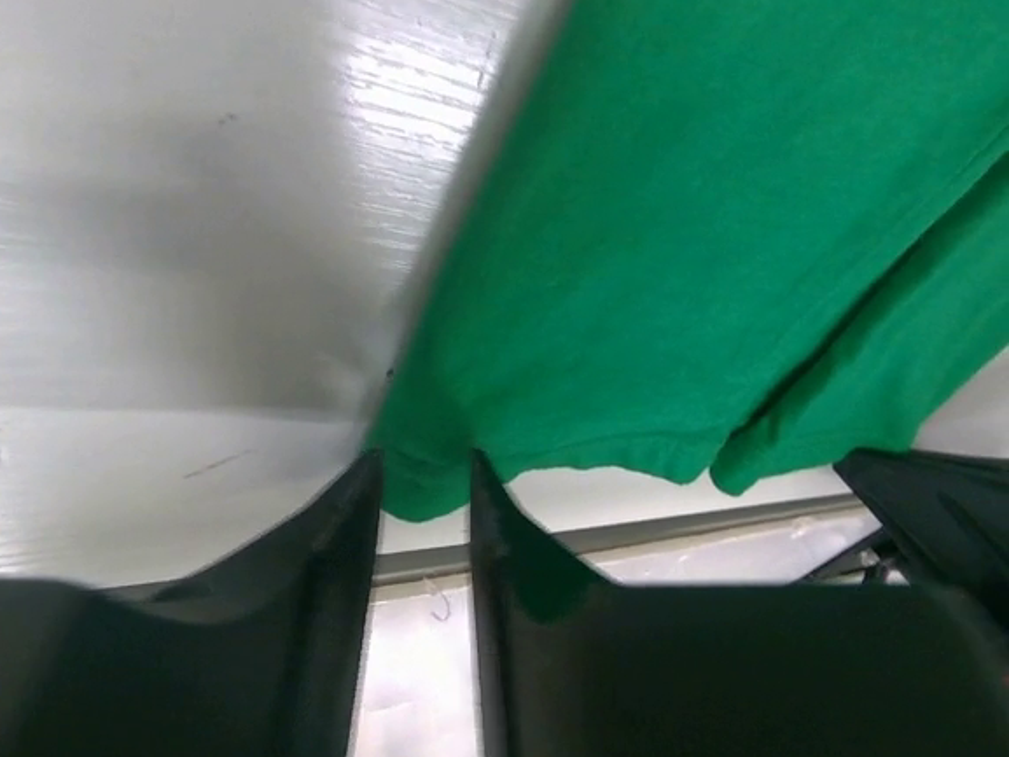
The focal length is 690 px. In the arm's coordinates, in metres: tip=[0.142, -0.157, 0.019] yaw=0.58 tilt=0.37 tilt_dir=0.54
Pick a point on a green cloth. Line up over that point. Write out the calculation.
Green cloth: pixel (726, 261)
Where the gripper would land: (406, 422)
Offset right in the image ≈ 0.075 m
Offset up in the image ≈ 0.026 m
Image right, in the arm's axes = (cos(yaw), sin(yaw)) = (cos(0.58), sin(0.58)) = (0.836, 0.548)
Image up, in the arm's axes = (-sin(yaw), cos(yaw)) = (-0.548, 0.836)
Move = offset right × image right + offset up × image up = 0.075 × (0.836, 0.548) + 0.026 × (-0.548, 0.836) = (0.048, 0.063) m
New position = tip + move = (0.142, -0.157) + (0.048, 0.063) = (0.190, -0.094) m
Distance to move = √(0.048² + 0.063²) = 0.079 m
Lined up before moving (within 0.02 m)? 0.079 ≥ 0.02, so no
